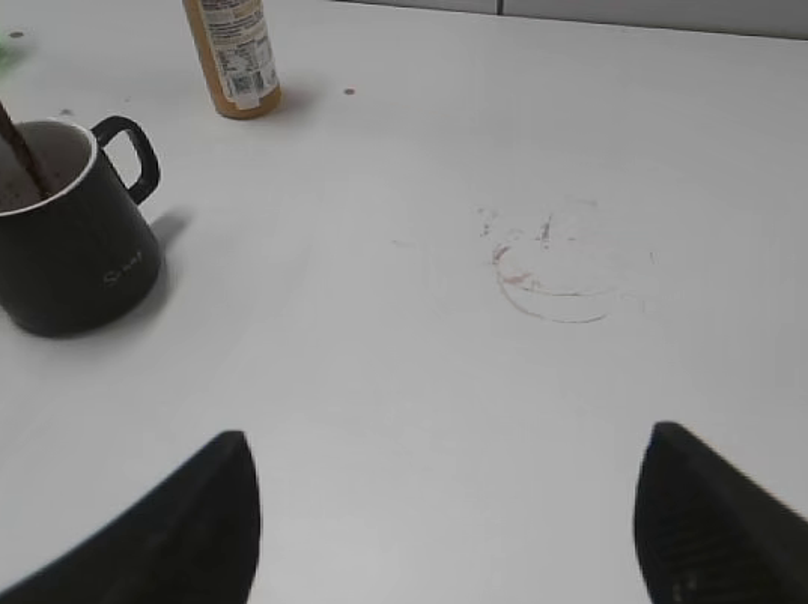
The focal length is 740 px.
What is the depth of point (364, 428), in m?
0.37
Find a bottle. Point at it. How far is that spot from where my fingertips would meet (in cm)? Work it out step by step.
Where the fingertips would meet: pixel (451, 487), depth ≈ 12.1 cm
Bottle: pixel (230, 30), depth ≈ 49.4 cm
Forward = object depth - fingertip depth = 49.4 - 12.1 = 37.3 cm
Right of the fingertips ≈ -15.0 cm
Down from the fingertips ≈ -22.7 cm
Total distance = √(forward² + right² + down²) = √(37.3² + (-15.0)² + (-22.7)²) = 46.2 cm
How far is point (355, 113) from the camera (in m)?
0.55
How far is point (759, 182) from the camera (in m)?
0.49
